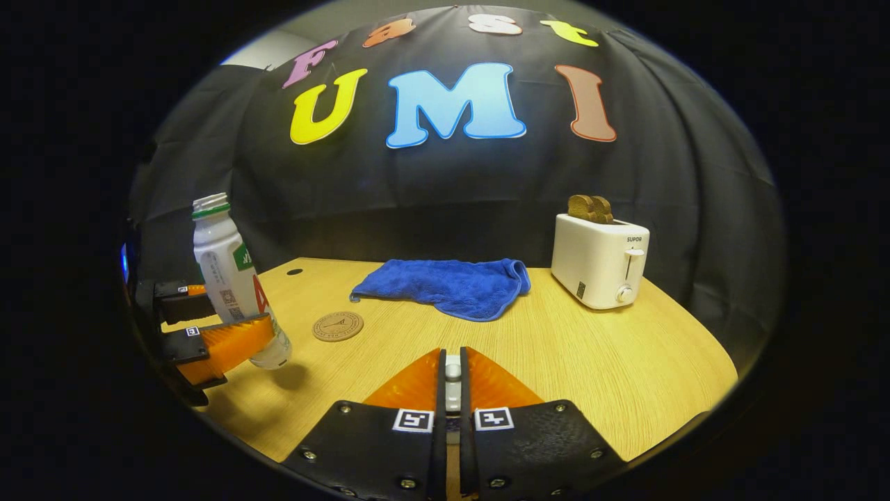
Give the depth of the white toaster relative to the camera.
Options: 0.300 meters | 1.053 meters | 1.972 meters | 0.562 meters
0.300 meters
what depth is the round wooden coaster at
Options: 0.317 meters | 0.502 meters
0.317 meters
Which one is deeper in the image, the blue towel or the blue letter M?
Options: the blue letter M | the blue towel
the blue letter M
